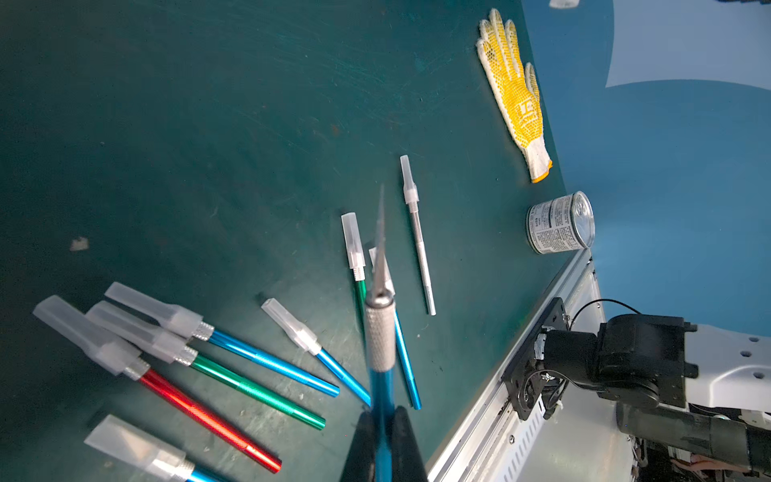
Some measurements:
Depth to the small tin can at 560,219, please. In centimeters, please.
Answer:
It's 36.2 cm away.
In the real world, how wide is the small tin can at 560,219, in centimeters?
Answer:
Probably around 9.0 cm.
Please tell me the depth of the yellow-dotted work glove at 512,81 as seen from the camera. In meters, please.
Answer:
That's 0.378 m.
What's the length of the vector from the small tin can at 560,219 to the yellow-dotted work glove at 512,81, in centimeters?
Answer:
About 19.3 cm apart.
